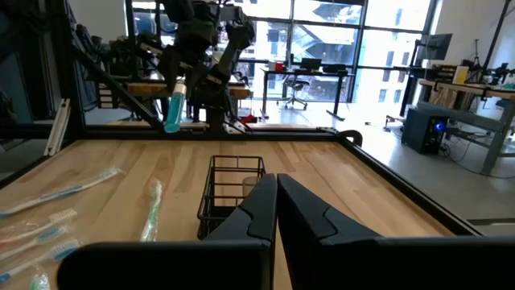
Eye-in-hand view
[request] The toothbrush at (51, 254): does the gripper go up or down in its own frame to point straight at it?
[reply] down
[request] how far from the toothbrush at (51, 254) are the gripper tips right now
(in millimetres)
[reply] 344 mm
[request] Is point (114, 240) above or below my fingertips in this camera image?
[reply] below
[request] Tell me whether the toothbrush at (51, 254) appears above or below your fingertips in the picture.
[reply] below
